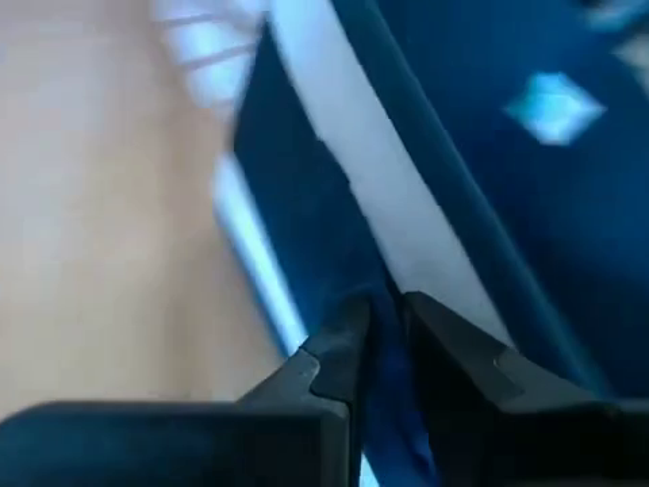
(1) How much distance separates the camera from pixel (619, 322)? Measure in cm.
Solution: 28.9 cm.
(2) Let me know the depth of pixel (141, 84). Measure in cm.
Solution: 25.4 cm.
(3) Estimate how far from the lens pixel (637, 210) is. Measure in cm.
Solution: 27.7 cm.
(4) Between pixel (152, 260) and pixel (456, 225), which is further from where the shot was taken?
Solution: Pixel (152, 260).
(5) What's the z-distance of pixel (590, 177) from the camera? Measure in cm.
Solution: 29.5 cm.
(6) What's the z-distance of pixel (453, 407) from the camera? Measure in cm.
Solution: 7.2 cm.
